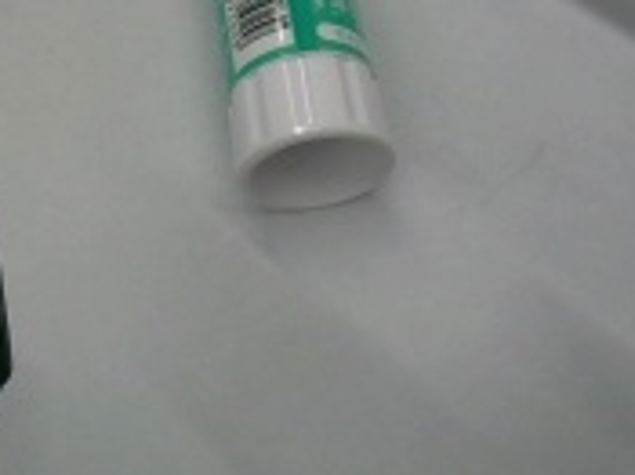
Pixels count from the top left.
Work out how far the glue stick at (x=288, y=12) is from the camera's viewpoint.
12.3 cm
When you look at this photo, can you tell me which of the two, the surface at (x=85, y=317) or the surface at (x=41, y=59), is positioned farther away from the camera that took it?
the surface at (x=41, y=59)
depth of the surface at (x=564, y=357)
12.6 cm
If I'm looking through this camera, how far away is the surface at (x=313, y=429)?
12.2 cm
